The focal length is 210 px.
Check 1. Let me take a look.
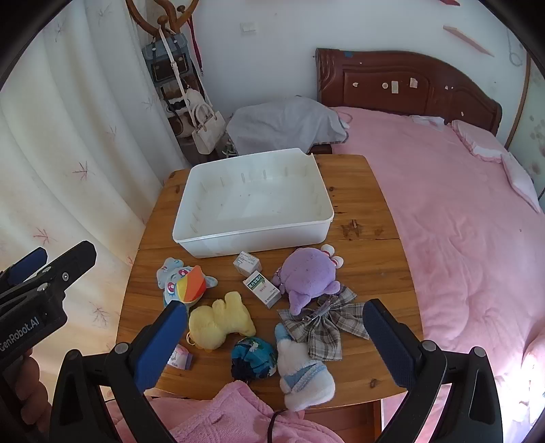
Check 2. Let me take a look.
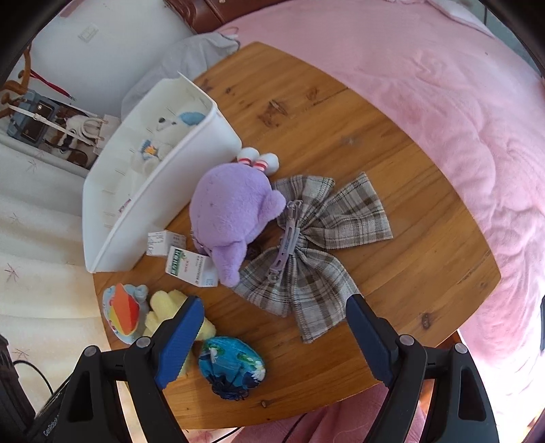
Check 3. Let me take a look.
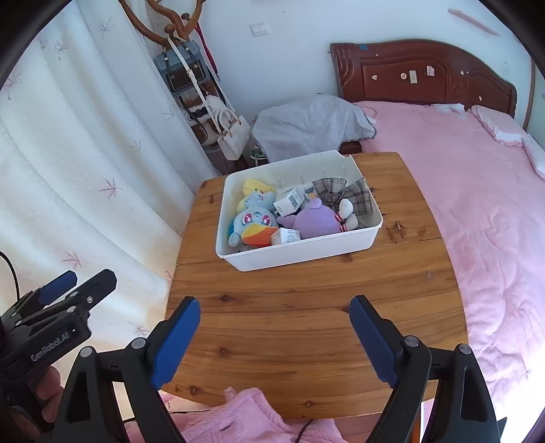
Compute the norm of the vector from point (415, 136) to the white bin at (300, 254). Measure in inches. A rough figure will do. 31 inches
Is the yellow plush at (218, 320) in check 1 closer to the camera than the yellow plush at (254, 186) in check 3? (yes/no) Yes
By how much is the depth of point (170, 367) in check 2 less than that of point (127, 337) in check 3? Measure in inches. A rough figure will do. 12 inches
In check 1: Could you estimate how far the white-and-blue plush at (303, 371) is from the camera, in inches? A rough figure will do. 10 inches
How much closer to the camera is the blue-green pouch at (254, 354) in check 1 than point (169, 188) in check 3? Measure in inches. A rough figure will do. 10 inches
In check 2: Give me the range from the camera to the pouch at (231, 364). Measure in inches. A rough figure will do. 7 inches
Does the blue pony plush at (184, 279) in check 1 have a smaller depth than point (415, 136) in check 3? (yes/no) Yes
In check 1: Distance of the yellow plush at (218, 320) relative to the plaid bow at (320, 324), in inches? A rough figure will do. 7 inches
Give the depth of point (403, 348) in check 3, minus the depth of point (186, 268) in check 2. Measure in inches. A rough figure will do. -6 inches
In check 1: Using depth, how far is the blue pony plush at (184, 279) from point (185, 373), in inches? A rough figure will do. 7 inches
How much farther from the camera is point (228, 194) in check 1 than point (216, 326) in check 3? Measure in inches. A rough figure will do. 6 inches
